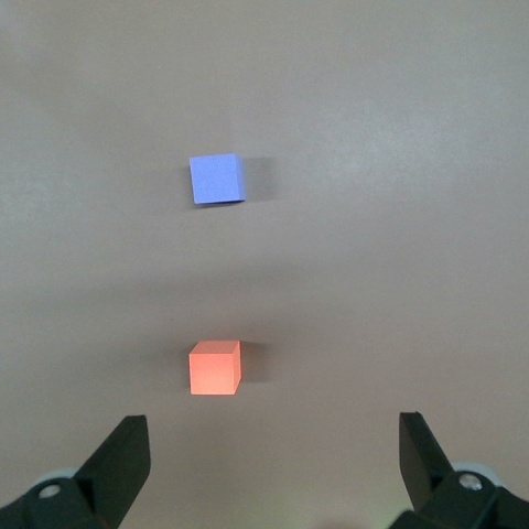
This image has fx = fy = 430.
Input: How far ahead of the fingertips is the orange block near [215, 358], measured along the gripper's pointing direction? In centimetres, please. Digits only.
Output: 41.6
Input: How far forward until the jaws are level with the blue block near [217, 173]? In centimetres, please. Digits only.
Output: 40.4
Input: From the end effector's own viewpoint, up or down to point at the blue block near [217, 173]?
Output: up
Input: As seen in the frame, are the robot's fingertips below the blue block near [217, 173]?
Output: yes
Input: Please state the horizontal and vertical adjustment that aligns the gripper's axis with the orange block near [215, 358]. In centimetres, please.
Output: left: 10.6, down: 11.7
